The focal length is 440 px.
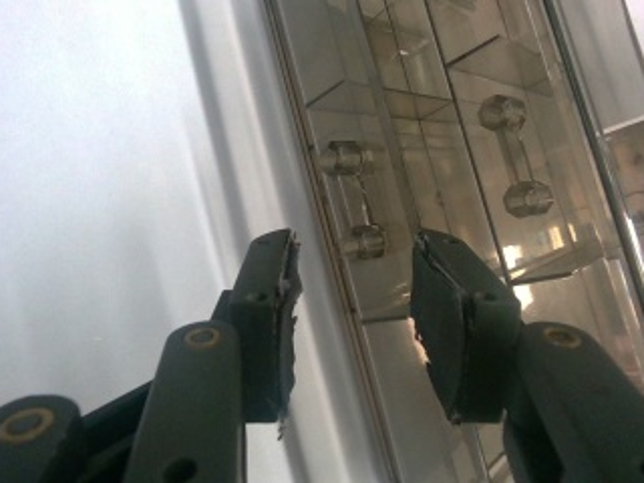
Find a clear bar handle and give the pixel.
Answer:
(353, 214)

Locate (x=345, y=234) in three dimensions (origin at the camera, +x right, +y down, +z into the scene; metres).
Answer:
(0.010, -0.003, 0.186)

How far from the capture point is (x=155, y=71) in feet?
0.508

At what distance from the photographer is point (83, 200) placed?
0.130 meters

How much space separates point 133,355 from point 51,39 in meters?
0.100

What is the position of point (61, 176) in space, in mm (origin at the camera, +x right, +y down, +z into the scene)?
(-77, -19, 127)

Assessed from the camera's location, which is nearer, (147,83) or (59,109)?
(59,109)

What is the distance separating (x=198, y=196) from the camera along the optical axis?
0.512ft

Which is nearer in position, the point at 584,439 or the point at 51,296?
the point at 584,439

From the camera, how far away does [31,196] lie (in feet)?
0.398

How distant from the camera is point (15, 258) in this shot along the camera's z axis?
4.57 inches

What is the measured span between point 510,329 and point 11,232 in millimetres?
125

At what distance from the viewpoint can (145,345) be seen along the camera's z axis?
13.4cm

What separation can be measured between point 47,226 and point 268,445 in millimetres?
101

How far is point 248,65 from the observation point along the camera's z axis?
183 mm

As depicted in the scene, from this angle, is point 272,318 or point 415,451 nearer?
point 272,318

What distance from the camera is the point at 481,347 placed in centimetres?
7.5
